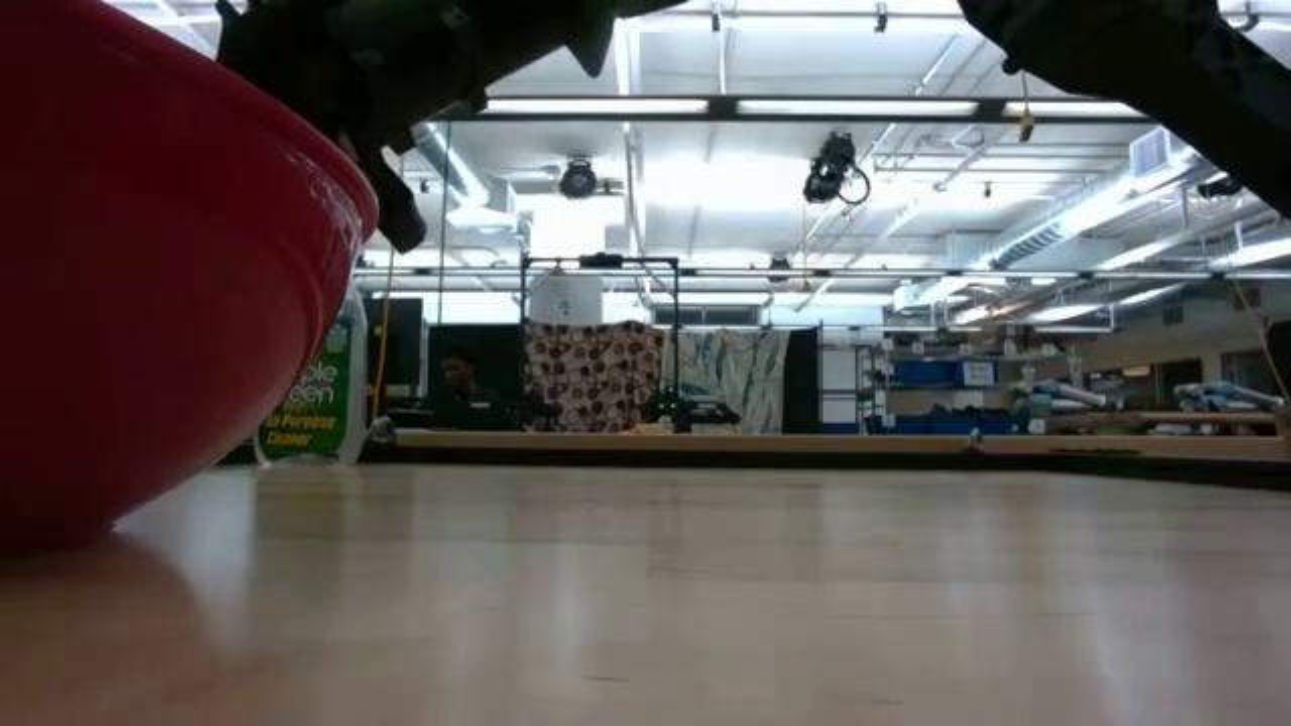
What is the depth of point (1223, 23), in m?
0.343
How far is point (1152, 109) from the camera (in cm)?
37.1
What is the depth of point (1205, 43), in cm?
33.8
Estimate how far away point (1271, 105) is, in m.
0.340
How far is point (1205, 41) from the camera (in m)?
0.338
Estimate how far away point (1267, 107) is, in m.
0.340
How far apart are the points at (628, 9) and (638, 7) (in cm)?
0.6
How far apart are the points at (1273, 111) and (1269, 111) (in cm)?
0.2
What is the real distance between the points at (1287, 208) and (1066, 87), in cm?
13.9
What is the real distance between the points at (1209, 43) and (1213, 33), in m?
0.005
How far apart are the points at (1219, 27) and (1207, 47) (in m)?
0.015
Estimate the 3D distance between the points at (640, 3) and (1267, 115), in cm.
33.1
